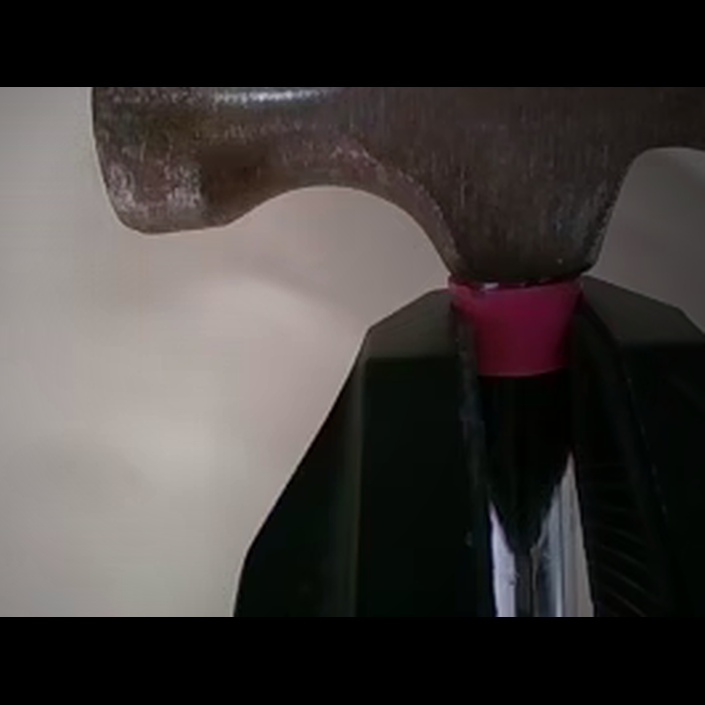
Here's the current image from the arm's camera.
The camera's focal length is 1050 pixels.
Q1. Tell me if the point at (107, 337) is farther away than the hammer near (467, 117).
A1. Yep

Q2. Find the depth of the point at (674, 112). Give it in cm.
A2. 8.6 cm

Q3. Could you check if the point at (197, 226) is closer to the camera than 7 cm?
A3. Nope

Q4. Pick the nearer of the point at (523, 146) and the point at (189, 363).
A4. The point at (523, 146)

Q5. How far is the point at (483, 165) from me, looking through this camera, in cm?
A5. 8.8 cm

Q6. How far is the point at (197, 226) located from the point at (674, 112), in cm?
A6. 4.5 cm

